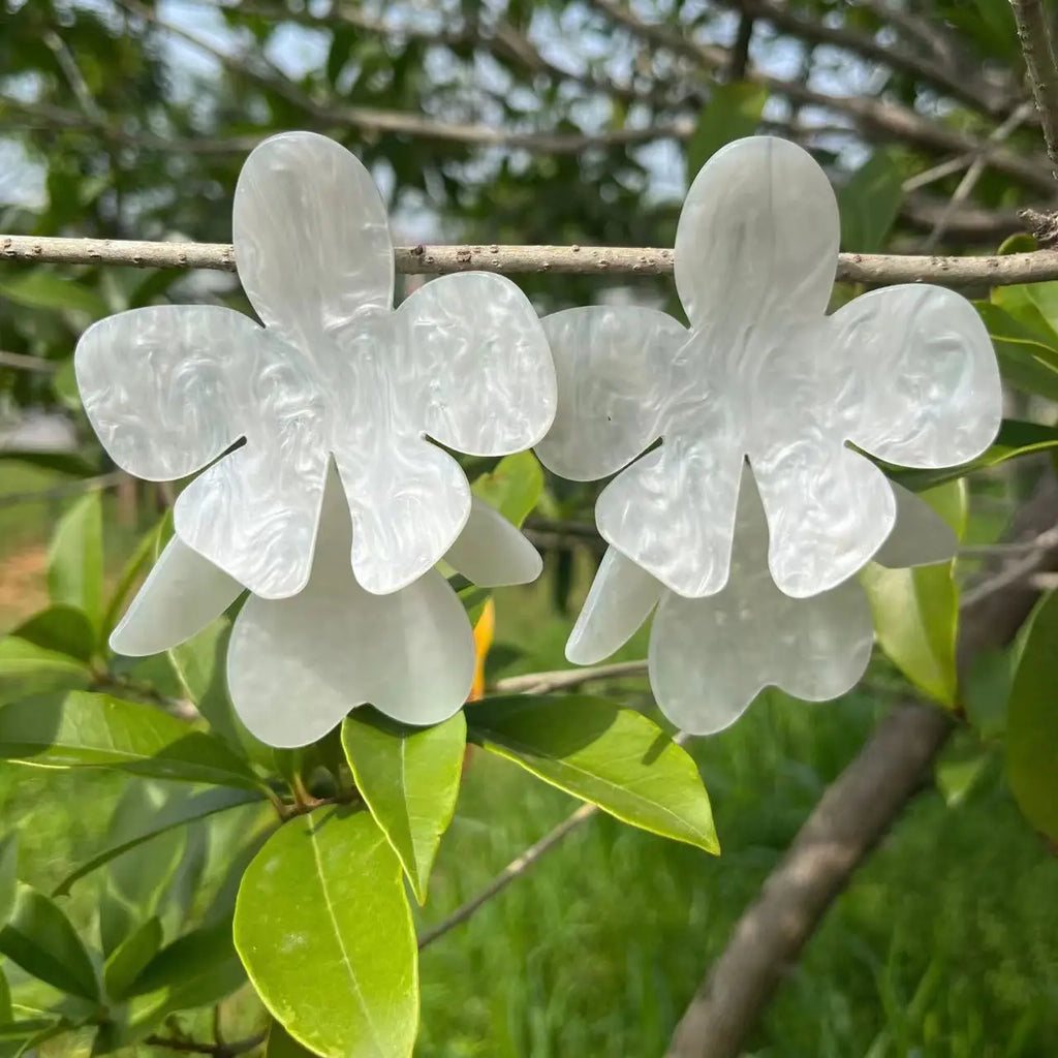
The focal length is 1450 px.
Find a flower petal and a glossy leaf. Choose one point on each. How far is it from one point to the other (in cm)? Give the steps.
Flower petal: at (348, 650), depth ≈ 19.8 cm
Glossy leaf: at (601, 758), depth ≈ 20.0 cm
Gap in the image plane ≈ 3.8 cm
Depth gap = 20.0 − 19.8 = 0.2 cm
Straight-line distance = √(gap in the image plane² + depth gap²) = √(3.8² + 0.2²) = 3.8 cm
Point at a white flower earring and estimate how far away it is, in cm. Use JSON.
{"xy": [324, 449], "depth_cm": 18.5}
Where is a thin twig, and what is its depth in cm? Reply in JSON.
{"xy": [510, 874], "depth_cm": 25.0}
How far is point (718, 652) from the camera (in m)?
0.204
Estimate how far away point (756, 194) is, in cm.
17.9
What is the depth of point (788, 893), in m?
0.328
